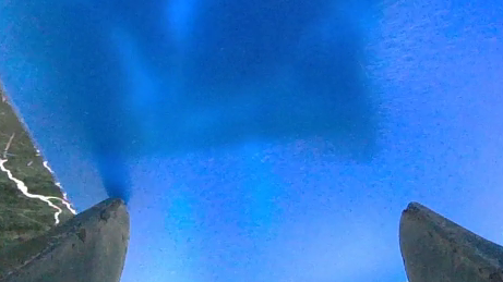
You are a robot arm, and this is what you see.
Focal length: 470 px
| gripper lateral delta to the glossy blue plastic folder (centimeters; use signs: + is right) | +0.9 |
| the glossy blue plastic folder offset from fingertips along pointing direction (centimeters) | 3.2 |
